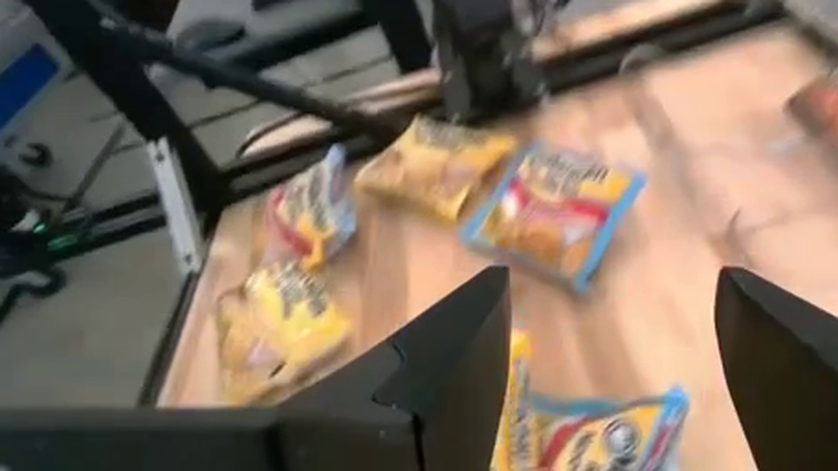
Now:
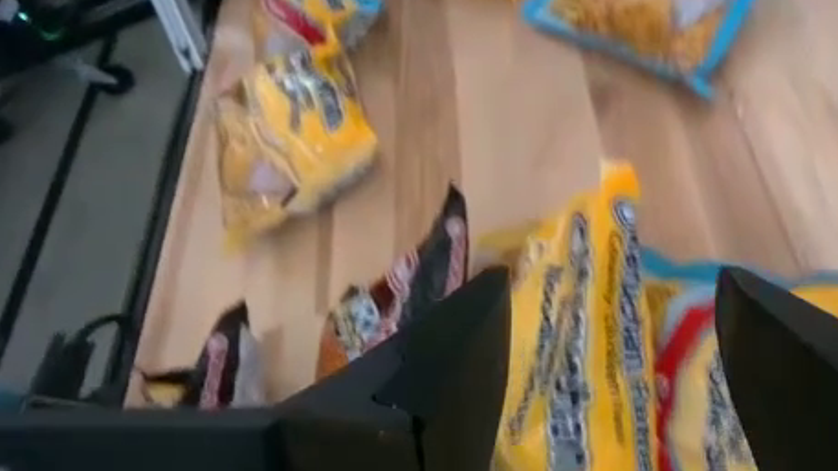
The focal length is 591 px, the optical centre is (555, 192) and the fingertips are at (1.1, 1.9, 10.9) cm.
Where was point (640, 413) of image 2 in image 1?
out of view
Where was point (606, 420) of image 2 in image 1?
out of view
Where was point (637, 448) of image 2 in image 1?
out of view
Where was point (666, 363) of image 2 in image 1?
[546, 461]
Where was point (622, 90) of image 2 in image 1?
[527, 288]
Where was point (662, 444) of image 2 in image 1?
out of view
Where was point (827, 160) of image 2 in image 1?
[661, 331]
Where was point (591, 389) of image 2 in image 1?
[496, 468]
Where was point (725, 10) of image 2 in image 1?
[595, 236]
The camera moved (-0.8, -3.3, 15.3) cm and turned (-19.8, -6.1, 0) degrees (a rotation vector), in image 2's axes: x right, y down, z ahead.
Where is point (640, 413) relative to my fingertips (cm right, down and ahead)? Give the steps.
In image 1: out of view, so can't triangulate
Estimated depth ≈ 20.4 cm
Right of the camera = (x - centre x) · depth / focal length = (640 - 555) · 20.4 / 591 = 2.9 cm
Down from the camera = (y - centre y) · depth / focal length = (413 - 192) · 20.4 / 591 = 7.6 cm
Offset = (right, down, depth) - fingertips = (2.9, 7.6, 20.4) - (1.1, 1.9, 10.9) = (1.8, 5.7, 9.5) cm
Is that point where the fingertips would close? no
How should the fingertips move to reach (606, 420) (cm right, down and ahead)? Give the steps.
In image 1: out of view, so can't triangulate
Estimated depth ≈ 19.8 cm
Right of the camera = (x - centre x) · depth / focal length = (606 - 555) · 19.8 / 591 = 1.7 cm
Down from the camera = (y - centre y) · depth / focal length = (420 - 192) · 19.8 / 591 = 7.6 cm
Offset = (right, down, depth) - fingertips = (1.7, 7.6, 19.8) - (1.1, 1.9, 10.9) = (0.6, 5.7, 8.9) cm
Is that point where the fingertips would close? no
